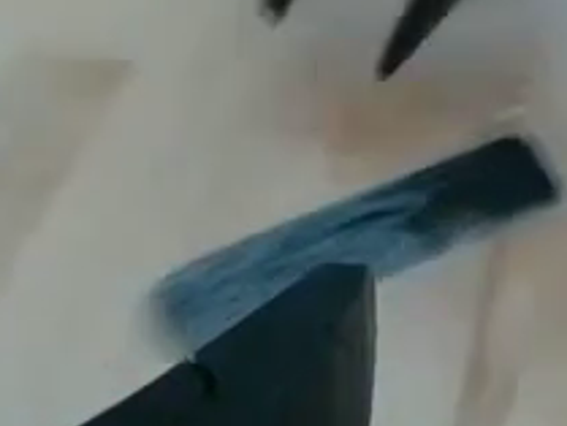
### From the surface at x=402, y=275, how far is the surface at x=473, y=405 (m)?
The distance is about 0.044 m.

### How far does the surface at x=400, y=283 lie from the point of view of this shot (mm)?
257 mm from the camera.

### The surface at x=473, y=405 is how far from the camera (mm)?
232 mm from the camera.

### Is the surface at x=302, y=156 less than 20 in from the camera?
Yes.

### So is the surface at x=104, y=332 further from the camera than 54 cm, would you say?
No.

